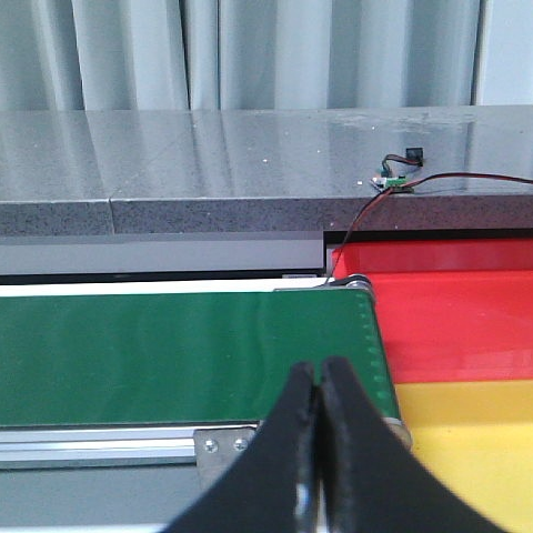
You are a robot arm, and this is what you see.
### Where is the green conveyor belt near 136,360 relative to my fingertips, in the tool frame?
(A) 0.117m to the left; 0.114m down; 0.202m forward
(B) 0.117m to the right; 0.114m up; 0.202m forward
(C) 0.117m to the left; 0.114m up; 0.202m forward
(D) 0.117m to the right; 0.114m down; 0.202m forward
A

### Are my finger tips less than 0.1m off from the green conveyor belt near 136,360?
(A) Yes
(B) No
B

